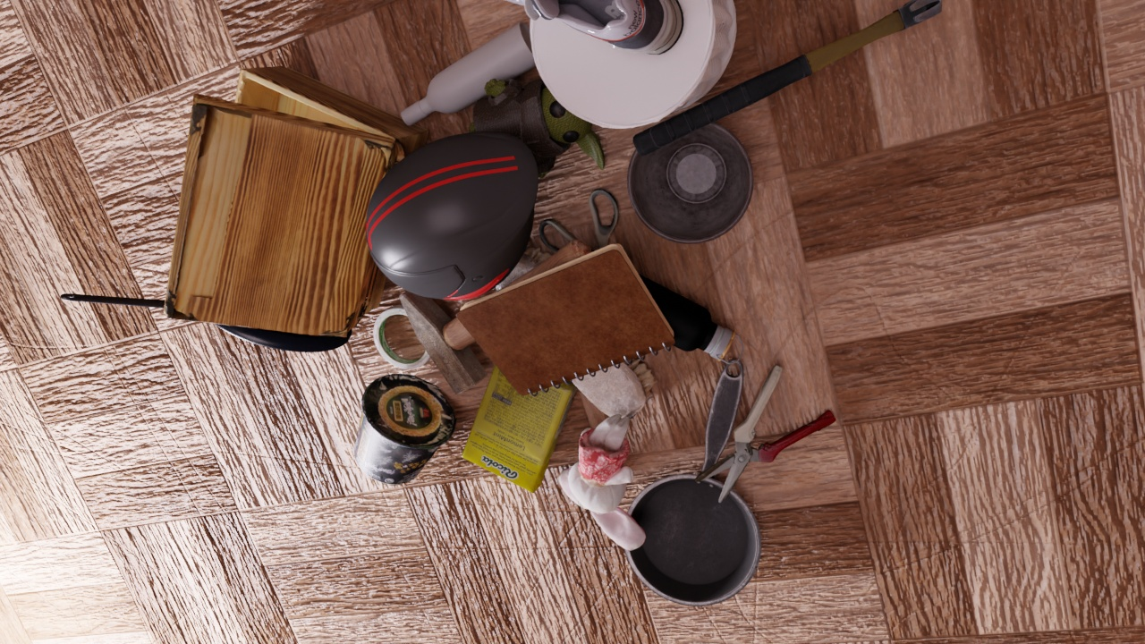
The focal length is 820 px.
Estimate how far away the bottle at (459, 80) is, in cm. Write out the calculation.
Opposite edges: (402, 119), (529, 43)
True size across the line of sight: about 18.4 cm
Size in pixels = sqrt((529 - 402)^2 + (119 - 43)^2) = 148 px
Distance = focal length * true size / size in pixels = 820 * 18.4 / 148 = 101.9 cm
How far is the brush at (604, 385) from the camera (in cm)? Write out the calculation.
Opposite edges: (549, 257), (630, 419)
True size across the line of sight: about 24.0 cm
Size in pixels = sqrt((630 - 549)^2 + (419 - 257)^2) = 181 px
Distance = focal length * true size / size in pixels = 820 * 24.0 / 181 = 108.7 cm
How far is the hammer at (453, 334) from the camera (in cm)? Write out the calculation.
Opposite edges: (403, 309), (591, 250)
True size across the line of sight: about 25.2 cm
Size in pixels = sqrt((591 - 403)^2 + (309 - 250)^2) = 197 px
Distance = focal length * true size / size in pixels = 820 * 25.2 / 197 = 104.9 cm
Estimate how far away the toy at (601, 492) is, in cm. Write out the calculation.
Opposite edges: (610, 416), (629, 551)
True size across the line of sight: about 18.4 cm
Size in pixels = sqrt((629 - 610)^2 + (551 - 416)^2) = 136 px
Distance = focal length * true size / size in pixels = 820 * 18.4 / 136 = 110.9 cm
